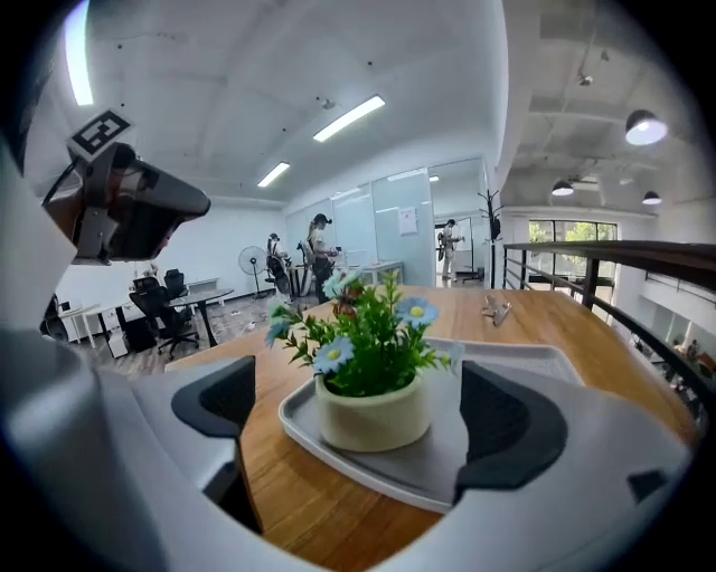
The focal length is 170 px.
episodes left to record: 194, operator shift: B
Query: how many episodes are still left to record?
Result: 194 episodes
Query: What's the camera's distance to the pot at (371, 410)? In meters, please. Digits only.
Result: 0.12
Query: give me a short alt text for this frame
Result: Gripper around a potted artificial-looking plant
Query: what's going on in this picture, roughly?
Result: A wide fisheye view shows two gripper fingers on either side of a cream pot of blue flowers on a grey tray, with a wooden table, people and office furniture behind.
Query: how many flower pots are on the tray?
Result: just one
